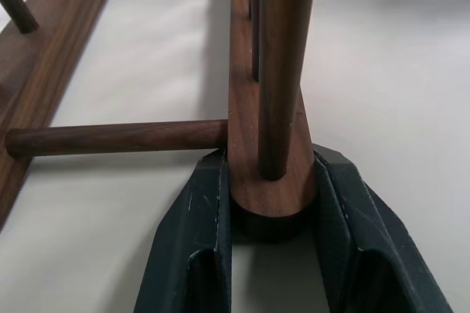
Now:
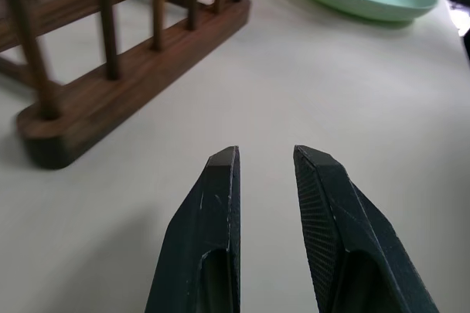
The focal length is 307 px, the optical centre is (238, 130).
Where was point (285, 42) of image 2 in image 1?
out of view
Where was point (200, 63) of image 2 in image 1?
[310, 19]
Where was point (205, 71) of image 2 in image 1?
[323, 28]
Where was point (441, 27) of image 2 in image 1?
out of view
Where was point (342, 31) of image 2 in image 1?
out of view
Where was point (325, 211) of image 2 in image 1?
on the gripper
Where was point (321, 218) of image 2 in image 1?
on the gripper
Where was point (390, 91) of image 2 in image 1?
out of view
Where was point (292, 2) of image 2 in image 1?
out of view
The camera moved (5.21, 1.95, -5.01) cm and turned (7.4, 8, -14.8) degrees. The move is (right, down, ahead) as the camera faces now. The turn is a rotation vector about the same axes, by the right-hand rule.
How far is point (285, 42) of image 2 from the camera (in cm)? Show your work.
In image 1: out of view, so can't triangulate
Depth ≈ 26.2 cm
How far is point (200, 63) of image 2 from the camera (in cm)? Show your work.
In image 1: (310, 19)
Lens distortion: small
Corrected for the turn = (310, 19) rotated by (-7.4, -8, 14.8) degrees = (284, 79)
Parallax in x = 284 − 200 = 84 px
Pixels from centre = 284 − 238 = 46 px
Depth = (focal length × move right − pixels from centre × move ahead) ÷ parallax = (307 × 5.21 − 46 × (-5.01)) ÷ 84 = (1599.47 − (-230.46)) ÷ 84 = 1829.93 ÷ 84 = 21.8 cm
